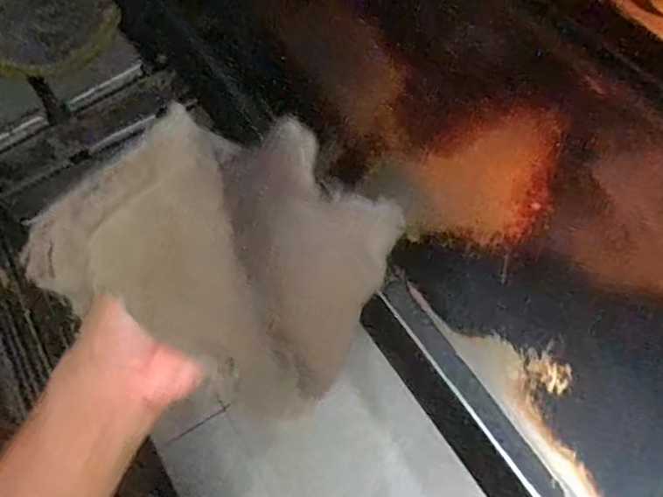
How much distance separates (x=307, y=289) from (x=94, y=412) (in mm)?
133

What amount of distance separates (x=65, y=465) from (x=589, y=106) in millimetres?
475

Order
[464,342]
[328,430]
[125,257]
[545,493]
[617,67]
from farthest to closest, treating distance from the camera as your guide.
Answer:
[328,430]
[617,67]
[464,342]
[545,493]
[125,257]

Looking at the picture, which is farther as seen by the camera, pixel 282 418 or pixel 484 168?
pixel 282 418

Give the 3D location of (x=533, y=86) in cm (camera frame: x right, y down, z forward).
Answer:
(17.6, -14.1, 53.4)

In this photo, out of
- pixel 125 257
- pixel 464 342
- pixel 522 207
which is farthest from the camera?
pixel 522 207

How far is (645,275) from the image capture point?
17.29 inches

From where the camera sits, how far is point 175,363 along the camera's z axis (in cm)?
34.1

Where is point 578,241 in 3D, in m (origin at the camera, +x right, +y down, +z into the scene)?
(0.184, -0.006, 0.456)

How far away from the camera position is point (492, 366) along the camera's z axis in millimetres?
405

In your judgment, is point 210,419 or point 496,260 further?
point 210,419

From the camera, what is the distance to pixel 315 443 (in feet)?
4.35

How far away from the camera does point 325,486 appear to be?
128.8 cm

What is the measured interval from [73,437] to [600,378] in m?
0.32

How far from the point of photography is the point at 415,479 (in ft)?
4.16

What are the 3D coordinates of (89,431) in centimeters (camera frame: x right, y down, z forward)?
(-13.0, 9.8, 32.9)

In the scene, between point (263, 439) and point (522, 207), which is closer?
point (522, 207)

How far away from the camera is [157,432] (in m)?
1.31

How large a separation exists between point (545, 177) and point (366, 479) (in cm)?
95.8

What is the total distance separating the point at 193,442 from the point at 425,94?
1.05 m

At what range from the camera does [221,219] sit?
34.0 centimetres

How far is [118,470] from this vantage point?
1.128 ft

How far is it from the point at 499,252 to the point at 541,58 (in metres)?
0.21
